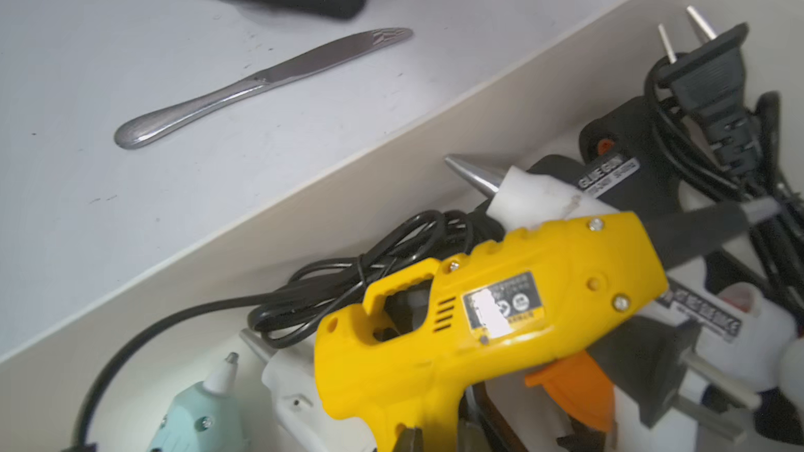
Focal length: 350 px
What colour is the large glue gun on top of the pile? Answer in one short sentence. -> The large glue gun on top is yellow.
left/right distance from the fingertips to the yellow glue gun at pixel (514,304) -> Estimate: 2.3 centimetres to the right.
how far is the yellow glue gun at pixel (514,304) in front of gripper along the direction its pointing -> Approximately 1.0 centimetres.
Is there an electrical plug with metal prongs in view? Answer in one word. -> Yes
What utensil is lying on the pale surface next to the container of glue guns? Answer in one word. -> Knife
